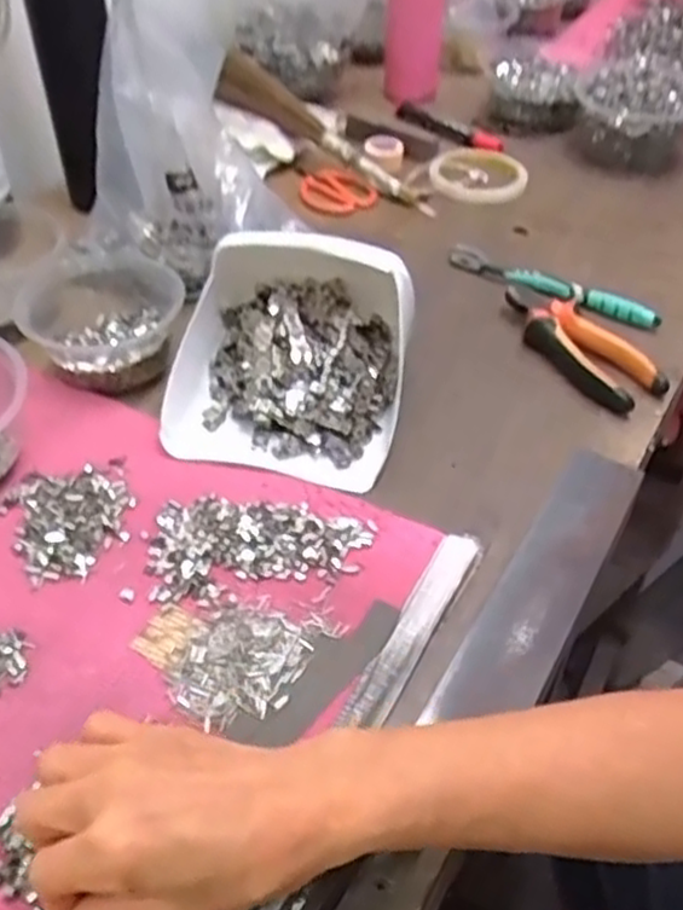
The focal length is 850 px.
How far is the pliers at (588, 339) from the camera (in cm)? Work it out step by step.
Opposite edges: (507, 287), (662, 398)
True size across the line of sight ~ 14.8 cm
Size in the image = sqrt((662 - 507)**2 + (398 - 287)**2) = 191 px
Depth = focal length * true size / size in the image = 850 * 14.8 / 191 = 65.9 cm
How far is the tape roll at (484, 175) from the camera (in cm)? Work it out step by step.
Opposite edges: (428, 171), (528, 179)
True size across the line of sight ~ 10.1 cm
Size in the image = sqrt((528 - 428)**2 + (179 - 171)**2) = 100 px
Depth = focal length * true size / size in the image = 850 * 10.1 / 100 = 85.8 cm
